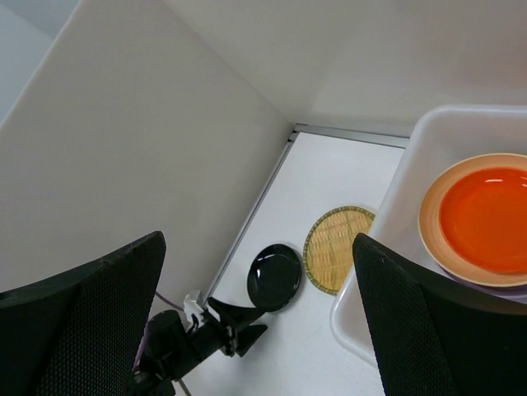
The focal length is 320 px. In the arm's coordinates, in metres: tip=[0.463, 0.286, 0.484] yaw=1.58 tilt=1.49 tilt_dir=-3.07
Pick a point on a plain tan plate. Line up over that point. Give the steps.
Plain tan plate: at (453, 263)
Where the gripper would land: (472, 355)
Offset right in the image ~ 0.018 m (measured in the arm's xy plane; from this camera angle, the point appears left of the landing spot)
Offset up in the image ~ 0.117 m
Image right, in the arm's axes = (cos(yaw), sin(yaw)) = (cos(1.58), sin(1.58)) = (-0.009, 1.000)
Image up, in the arm's axes = (-sin(yaw), cos(yaw)) = (-1.000, -0.009)
Move = offset right * image right + offset up * image up = 0.018 * (-0.009, 1.000) + 0.117 * (-1.000, -0.009) = (-0.117, 0.017) m
New position = tip + move = (0.463, 0.286) + (-0.117, 0.017) = (0.346, 0.303) m
Distance to move = sqrt((-0.117)**2 + 0.017**2) = 0.118 m
Lined up already (within 0.02 m)? 0.118 >= 0.02, so no
